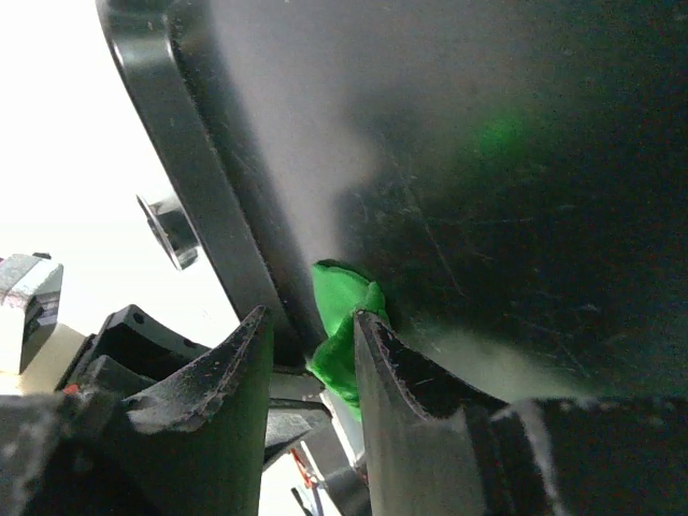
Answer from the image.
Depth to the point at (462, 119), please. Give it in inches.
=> Roughly 3.4 inches.
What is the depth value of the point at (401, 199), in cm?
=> That's 11.4 centimeters.
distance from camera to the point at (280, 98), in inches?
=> It's about 5.6 inches away.
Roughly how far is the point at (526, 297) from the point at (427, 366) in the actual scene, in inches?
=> I get 0.9 inches.
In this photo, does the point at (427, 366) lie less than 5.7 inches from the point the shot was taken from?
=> yes
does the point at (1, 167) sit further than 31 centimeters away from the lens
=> yes
